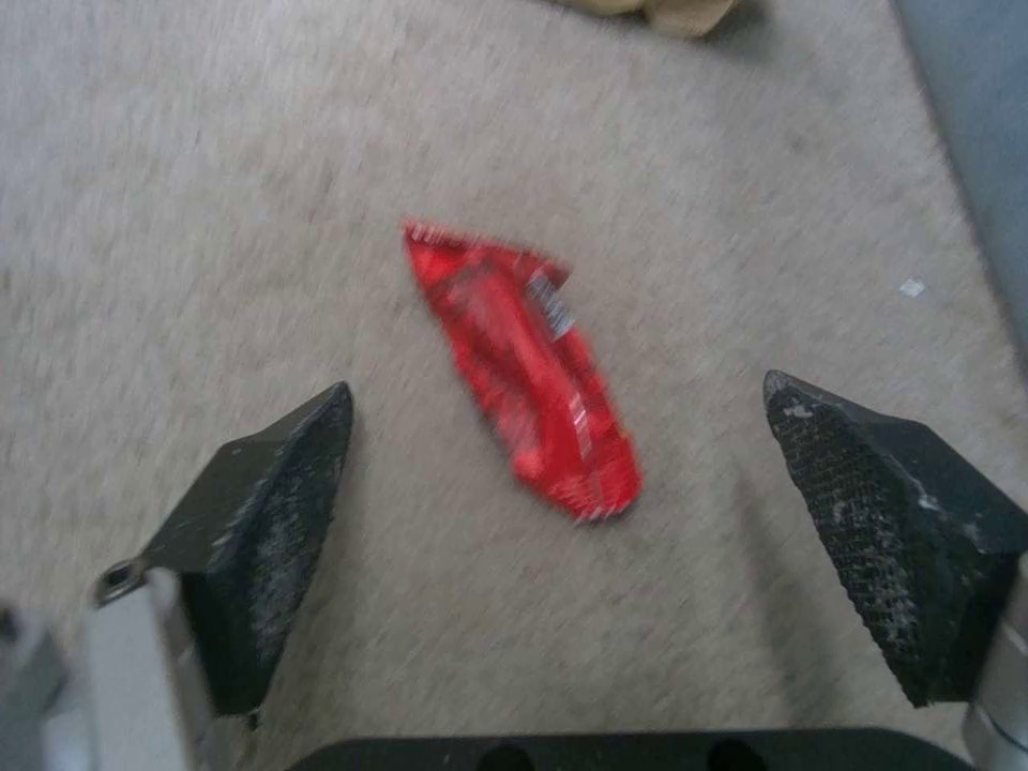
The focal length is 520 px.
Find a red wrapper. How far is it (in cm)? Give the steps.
Position in the image: (526, 376)
Opposite edges: (469, 388), (582, 336)
Size in pixels = √((582 − 469)² + (388 − 336)²) = 124 px
Real size ≈ 3.2 cm
Distance from the camera = focal length × real size ÷ size in pixels = 520 × 3.2 ÷ 124 = 13.4 cm
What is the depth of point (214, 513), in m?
0.082
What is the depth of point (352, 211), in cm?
14.5
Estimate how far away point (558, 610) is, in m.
0.119
